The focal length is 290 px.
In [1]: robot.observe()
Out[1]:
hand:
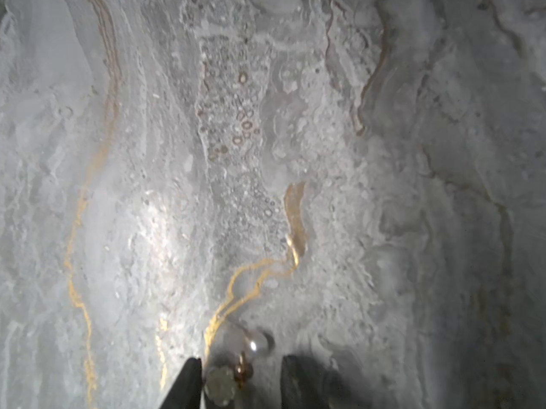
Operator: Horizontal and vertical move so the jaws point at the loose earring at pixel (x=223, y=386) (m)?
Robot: left 0.008, then down 0.007
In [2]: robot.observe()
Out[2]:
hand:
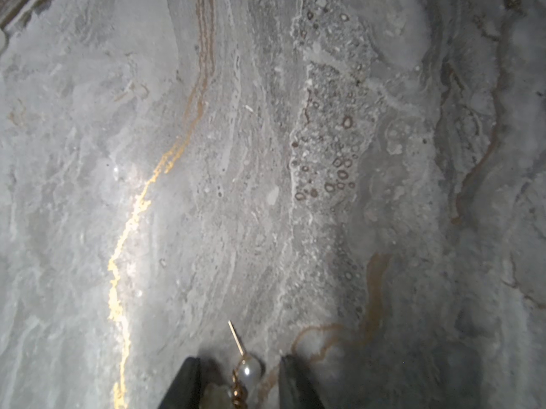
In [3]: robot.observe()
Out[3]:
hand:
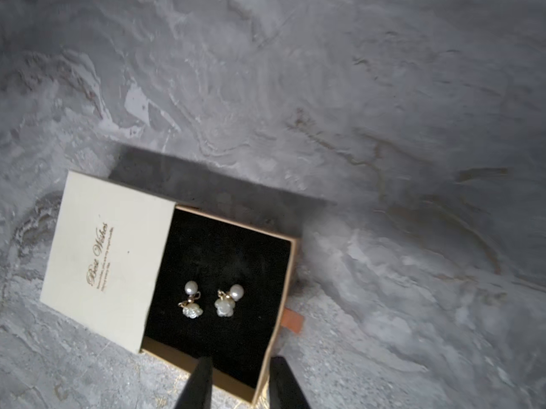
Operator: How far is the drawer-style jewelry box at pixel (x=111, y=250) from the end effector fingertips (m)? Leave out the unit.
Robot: 0.126
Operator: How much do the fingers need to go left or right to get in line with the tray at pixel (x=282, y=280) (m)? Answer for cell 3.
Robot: right 0.021
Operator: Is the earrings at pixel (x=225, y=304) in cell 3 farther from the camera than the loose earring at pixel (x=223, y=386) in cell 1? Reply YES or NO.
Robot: YES.
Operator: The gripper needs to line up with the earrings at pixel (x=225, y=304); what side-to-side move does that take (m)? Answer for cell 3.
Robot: left 0.012
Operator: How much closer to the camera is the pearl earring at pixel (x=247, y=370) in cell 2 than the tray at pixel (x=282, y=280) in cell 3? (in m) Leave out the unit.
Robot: 0.065
